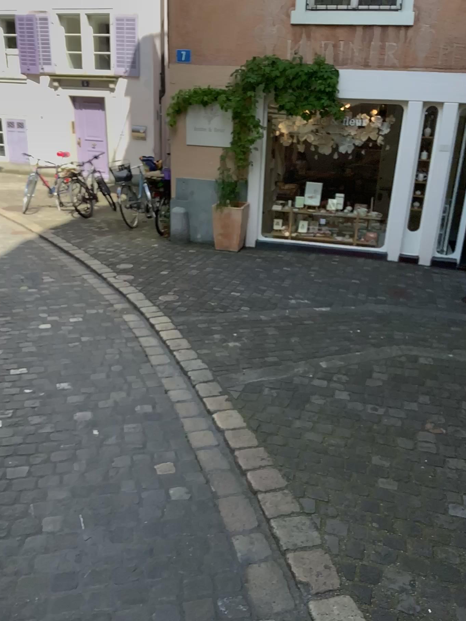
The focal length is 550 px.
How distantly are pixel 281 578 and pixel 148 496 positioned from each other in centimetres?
69

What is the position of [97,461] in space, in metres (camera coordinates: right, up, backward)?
(-0.63, -0.70, -2.57)

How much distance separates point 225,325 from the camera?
454 centimetres

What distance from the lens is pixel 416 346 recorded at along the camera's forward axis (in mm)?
4128

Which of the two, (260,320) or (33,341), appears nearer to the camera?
(33,341)

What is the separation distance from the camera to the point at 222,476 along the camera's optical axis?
2510 millimetres

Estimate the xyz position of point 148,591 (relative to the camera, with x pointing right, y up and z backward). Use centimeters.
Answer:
(-28, -93, -182)

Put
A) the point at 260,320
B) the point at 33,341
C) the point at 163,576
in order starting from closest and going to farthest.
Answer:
the point at 163,576 → the point at 33,341 → the point at 260,320

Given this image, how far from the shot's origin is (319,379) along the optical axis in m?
3.48

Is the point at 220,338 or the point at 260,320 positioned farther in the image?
the point at 260,320

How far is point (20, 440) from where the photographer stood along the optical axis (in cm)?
272

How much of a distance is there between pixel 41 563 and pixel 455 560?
1.48 metres

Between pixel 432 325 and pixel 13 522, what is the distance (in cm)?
371

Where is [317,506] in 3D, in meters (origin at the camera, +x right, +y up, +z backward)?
(0.34, -0.80, -2.23)

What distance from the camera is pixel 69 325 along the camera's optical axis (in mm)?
4507

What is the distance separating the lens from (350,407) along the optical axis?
3.13 m

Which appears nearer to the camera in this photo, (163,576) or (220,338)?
(163,576)

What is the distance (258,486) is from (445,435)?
1123 millimetres

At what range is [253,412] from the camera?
9.98 ft

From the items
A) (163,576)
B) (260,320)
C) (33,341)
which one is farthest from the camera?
(260,320)

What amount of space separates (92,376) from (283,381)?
4.05 ft

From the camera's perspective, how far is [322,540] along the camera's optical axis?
2034 millimetres

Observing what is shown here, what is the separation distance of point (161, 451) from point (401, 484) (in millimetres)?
1131
